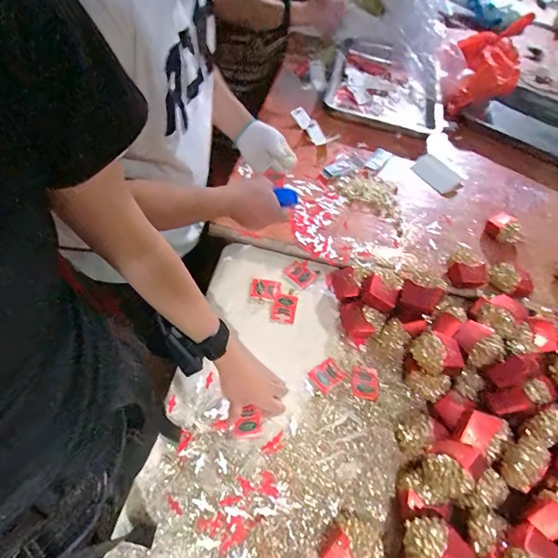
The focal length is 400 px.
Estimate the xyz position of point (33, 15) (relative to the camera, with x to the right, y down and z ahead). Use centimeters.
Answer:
(-13.0, -13.9, 21.0)

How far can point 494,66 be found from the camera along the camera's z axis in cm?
148.2

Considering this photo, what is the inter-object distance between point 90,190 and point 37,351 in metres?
0.144

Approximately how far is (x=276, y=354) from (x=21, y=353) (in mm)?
467

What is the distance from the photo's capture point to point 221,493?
579 mm

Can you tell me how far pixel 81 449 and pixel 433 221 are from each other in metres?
0.884

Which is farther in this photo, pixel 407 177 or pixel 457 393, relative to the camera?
pixel 407 177

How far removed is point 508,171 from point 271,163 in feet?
2.654

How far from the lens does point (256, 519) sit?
56.3 centimetres

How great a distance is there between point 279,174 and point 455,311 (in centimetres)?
43.6

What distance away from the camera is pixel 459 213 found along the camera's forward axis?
3.306 ft

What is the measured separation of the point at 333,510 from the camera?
1.899ft

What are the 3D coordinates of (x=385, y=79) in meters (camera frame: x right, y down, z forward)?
(0.387, -0.725, 1.451)

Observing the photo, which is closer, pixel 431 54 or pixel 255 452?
pixel 255 452

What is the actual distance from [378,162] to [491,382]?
25.88 inches

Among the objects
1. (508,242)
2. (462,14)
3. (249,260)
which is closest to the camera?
(249,260)

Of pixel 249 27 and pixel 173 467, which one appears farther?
pixel 249 27

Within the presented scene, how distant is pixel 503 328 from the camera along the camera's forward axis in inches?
29.10

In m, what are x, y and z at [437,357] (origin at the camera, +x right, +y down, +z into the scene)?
(0.265, 0.132, 0.666)

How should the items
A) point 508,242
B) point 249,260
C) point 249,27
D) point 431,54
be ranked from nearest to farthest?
point 249,260
point 508,242
point 249,27
point 431,54

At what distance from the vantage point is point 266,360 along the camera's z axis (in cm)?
70.3

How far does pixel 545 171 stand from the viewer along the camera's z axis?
119.5 centimetres

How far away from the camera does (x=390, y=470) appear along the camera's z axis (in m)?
0.616
